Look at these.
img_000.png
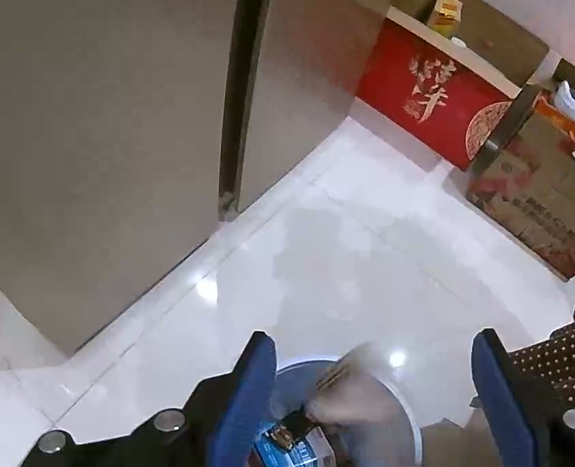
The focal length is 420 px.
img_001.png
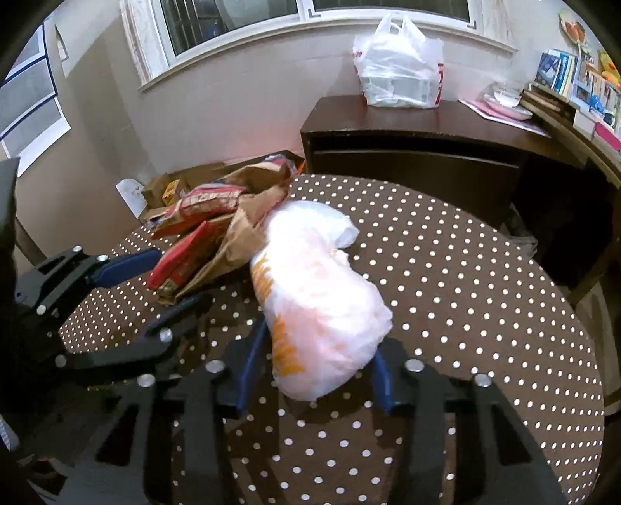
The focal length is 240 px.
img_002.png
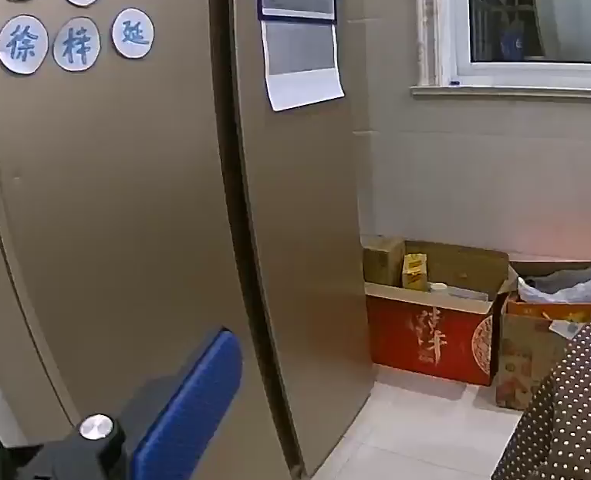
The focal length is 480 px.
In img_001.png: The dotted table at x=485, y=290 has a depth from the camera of 4.8in.
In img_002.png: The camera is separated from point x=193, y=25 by 28.8in.
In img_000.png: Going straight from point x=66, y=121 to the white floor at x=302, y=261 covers 24.1in.
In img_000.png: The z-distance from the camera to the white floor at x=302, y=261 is 35.9in.
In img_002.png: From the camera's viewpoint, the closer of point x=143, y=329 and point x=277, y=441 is point x=143, y=329.
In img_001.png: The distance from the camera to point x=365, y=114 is 21.0in.
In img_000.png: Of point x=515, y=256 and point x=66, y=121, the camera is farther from point x=515, y=256.
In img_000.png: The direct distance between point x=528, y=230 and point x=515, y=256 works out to 3.1in.
